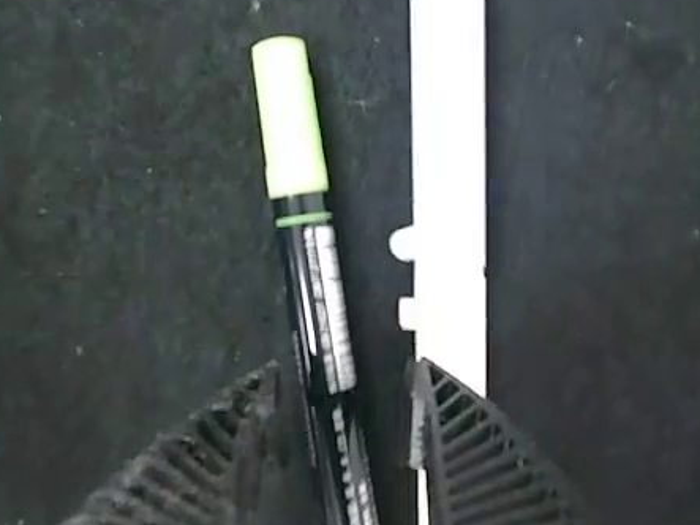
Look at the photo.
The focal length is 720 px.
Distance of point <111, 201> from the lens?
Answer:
13.4 cm
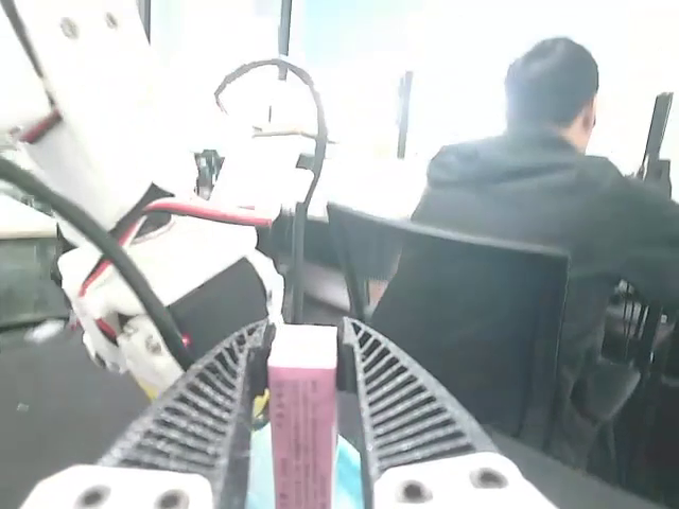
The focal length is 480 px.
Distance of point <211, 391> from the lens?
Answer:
10.0 cm
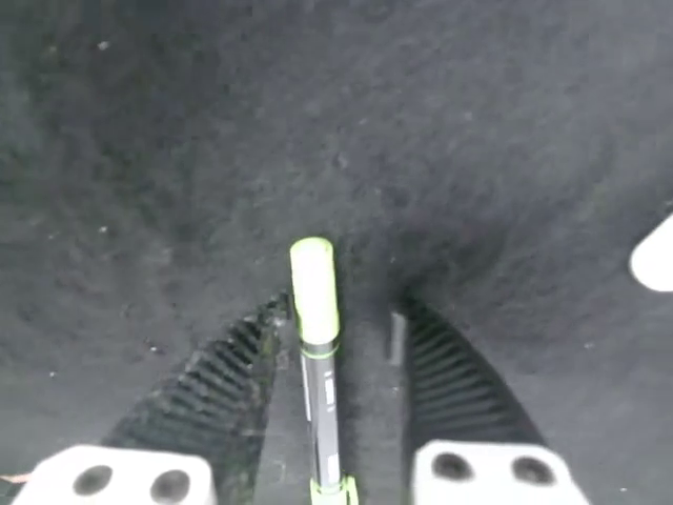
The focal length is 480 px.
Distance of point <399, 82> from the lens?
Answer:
9.1 cm
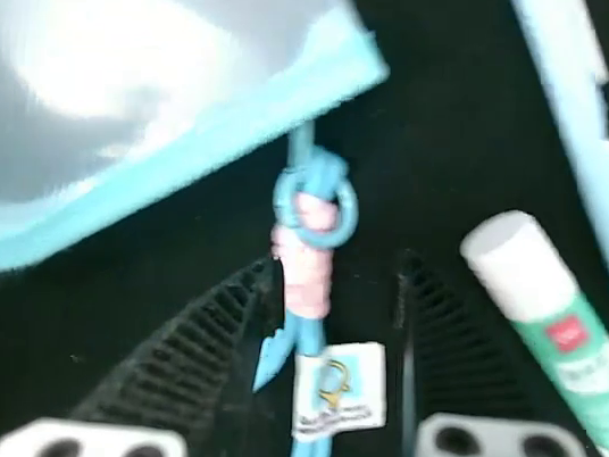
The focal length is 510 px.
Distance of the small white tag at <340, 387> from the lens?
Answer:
16.1 cm
